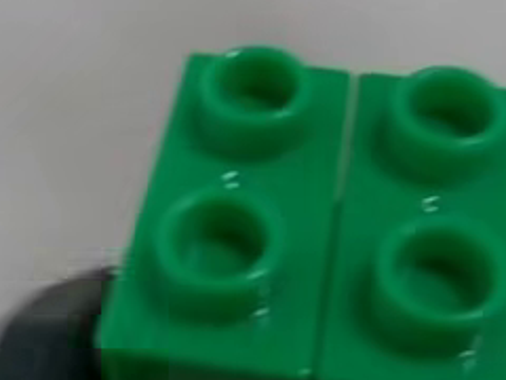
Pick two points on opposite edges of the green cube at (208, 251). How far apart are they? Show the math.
Actual size ≈ 1.7 cm
Opposite edges: (134, 241), (328, 269)
Size in pixels = sqrt((328 - 134)^2 + (269 - 241)^2) = 196 px
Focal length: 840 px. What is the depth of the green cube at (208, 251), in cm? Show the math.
Depth = focal length * actual size / size in pixels = 840 * 1.7 / 196 = 7.3 cm
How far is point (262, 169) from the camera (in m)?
0.078
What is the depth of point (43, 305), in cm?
8.4
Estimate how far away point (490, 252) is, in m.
0.068
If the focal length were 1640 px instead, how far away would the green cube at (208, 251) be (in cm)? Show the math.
Depth = focal length * actual size / size in pixels = 1640 * 1.7 / 196 = 14.2 cm
